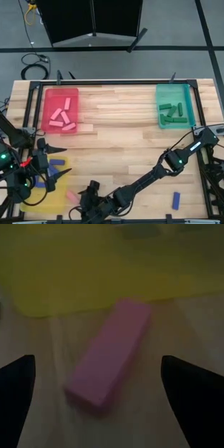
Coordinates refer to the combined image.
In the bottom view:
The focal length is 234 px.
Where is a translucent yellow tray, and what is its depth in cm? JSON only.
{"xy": [134, 258], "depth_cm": 14.1}
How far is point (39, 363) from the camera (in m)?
0.143
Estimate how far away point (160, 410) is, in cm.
11.8
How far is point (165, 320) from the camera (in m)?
0.155
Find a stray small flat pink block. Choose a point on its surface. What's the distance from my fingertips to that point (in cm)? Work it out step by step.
Where the fingertips would meet: pixel (100, 363), depth ≈ 10.9 cm
Stray small flat pink block: pixel (108, 351), depth ≈ 13.9 cm
Forward = object depth − fingertip depth = 13.9 − 10.9 = 3.0 cm
Right of the fingertips ≈ 0.8 cm
Down from the fingertips ≈ -0.2 cm
Total distance = √(forward² + right² + down²) = √(3.0² + 0.8² + (-0.2)²) = 3.1 cm
